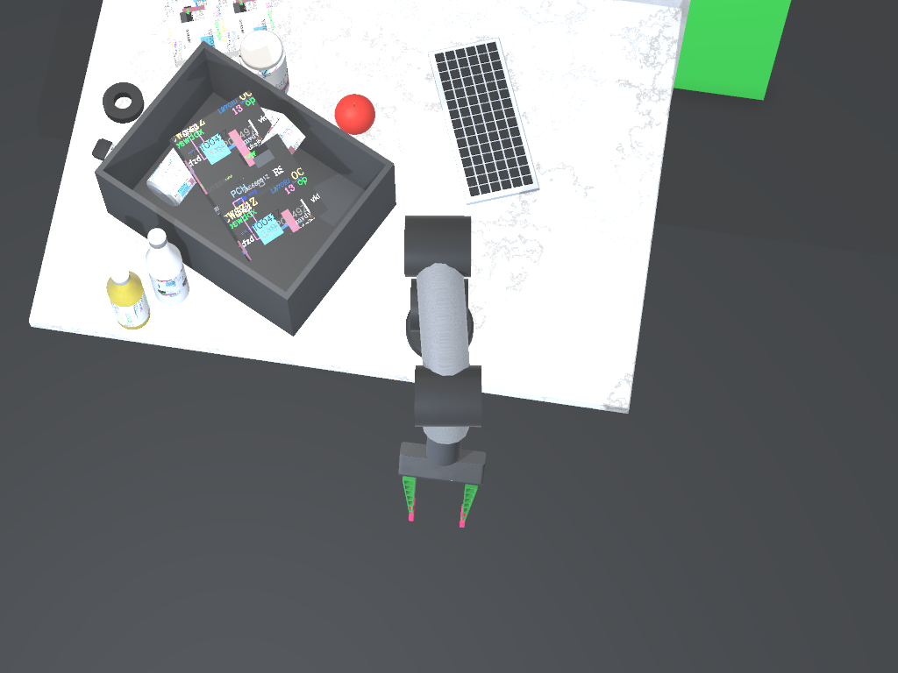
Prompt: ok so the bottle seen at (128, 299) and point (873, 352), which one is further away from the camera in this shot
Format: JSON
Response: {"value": "point (873, 352)"}

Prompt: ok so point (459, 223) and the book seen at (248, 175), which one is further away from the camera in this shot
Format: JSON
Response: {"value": "book seen at (248, 175)"}

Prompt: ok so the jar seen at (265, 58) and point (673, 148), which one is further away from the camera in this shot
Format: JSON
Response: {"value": "point (673, 148)"}

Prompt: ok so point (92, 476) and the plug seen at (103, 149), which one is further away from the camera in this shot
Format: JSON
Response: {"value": "point (92, 476)"}

